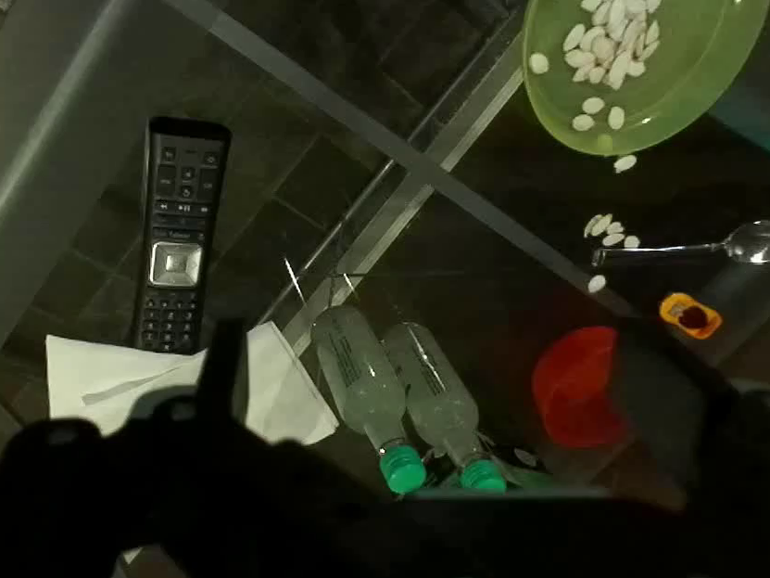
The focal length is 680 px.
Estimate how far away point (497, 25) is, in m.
0.467
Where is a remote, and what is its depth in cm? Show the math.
Location: (179, 235)
Edges: (143, 232), (213, 238)
Span in pixels = √((213 − 143)² + (238 − 232)²) = 70 px
True span ≈ 4.6 cm
Distance from the camera = focal length × true span / span in pixels = 680 × 4.6 / 70 = 44.7 cm
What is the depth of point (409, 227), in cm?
54.2
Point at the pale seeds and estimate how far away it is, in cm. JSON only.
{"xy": [616, 26], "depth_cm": 47.0}
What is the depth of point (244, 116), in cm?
46.3
